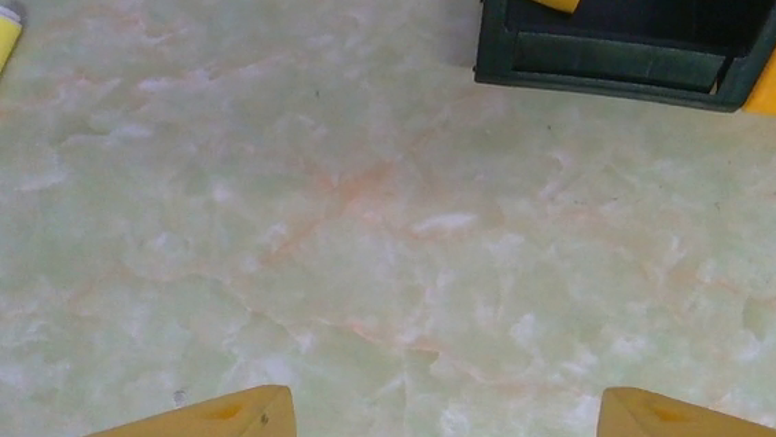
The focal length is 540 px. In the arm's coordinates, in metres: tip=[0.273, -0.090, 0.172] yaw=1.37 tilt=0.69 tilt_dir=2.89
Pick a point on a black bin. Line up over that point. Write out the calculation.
Black bin: at (618, 62)
Spot straight below the gripper: (433, 336)
Offset right in the image ≈ 0.077 m
Offset up in the image ≈ 0.118 m
Image right, in the arm's axes = (cos(yaw), sin(yaw)) = (cos(1.37), sin(1.37)) = (0.199, 0.980)
Image up, in the arm's axes = (-sin(yaw), cos(yaw)) = (-0.980, 0.199)
Move = offset right * image right + offset up * image up = 0.077 * (0.199, 0.980) + 0.118 * (-0.980, 0.199) = (-0.100, 0.099) m
Target = tip + move = (0.273, -0.090) + (-0.100, 0.099) = (0.173, 0.009) m
Distance to move = sqrt((-0.100)^2 + 0.099^2) = 0.141 m
Lined up to begin with (within 0.02 m)? 0.141 >= 0.02, so no
